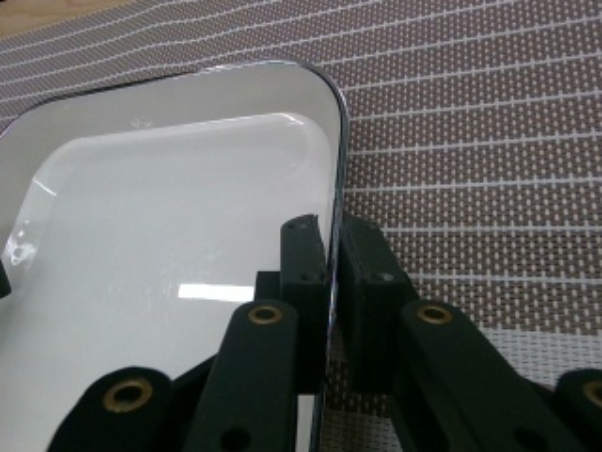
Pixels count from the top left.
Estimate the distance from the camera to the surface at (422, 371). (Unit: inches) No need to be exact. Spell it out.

two inches

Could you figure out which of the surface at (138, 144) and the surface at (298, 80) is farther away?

the surface at (138, 144)

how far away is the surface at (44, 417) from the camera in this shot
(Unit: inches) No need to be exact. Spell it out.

five inches

